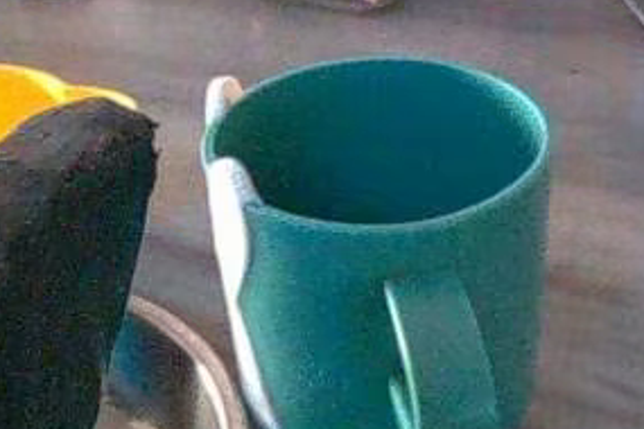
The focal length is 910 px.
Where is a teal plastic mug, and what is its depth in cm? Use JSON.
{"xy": [376, 184], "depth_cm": 24.8}
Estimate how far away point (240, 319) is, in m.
0.204
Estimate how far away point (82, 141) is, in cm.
8.4
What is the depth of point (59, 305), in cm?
7.4
